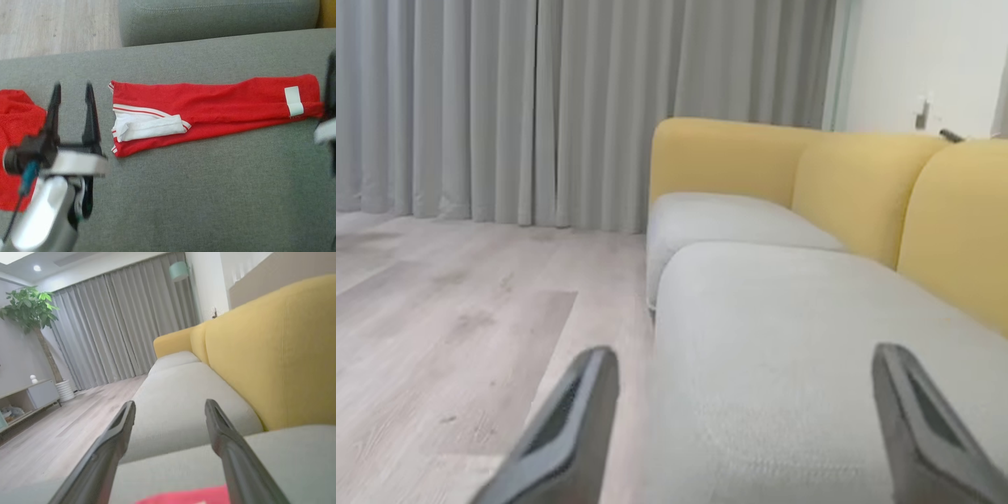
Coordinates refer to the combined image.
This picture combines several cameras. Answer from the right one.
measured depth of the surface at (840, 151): 217.6 centimeters
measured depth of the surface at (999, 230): 114.1 centimeters
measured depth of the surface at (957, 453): 7.4 centimeters
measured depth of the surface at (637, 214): 367.0 centimeters
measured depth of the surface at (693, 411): 68.9 centimeters
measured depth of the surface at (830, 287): 115.2 centimeters
